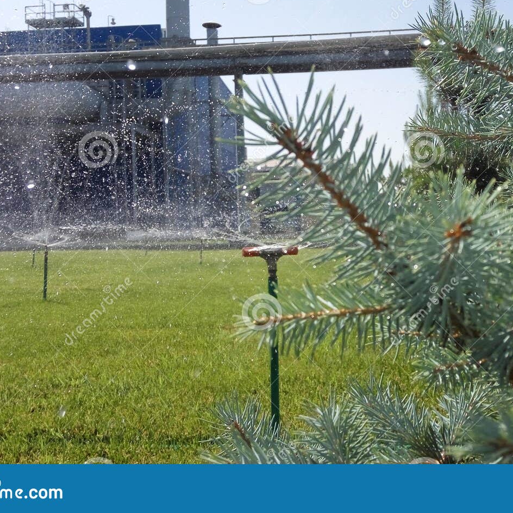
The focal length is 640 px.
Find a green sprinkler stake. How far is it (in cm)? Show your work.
Pixel: (272, 291)
Opposite edges: (269, 246), (277, 432)
Span in the image = √((277 - 269)² + (432 - 246)²) = 186 px
Actual span ≈ 60.0 cm
Distance from the camera = focal length × actual span / span in the image = 640 × 60.0 / 186 = 206.5 cm
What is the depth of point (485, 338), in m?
0.920
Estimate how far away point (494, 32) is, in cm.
116.6
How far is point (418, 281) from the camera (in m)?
0.903
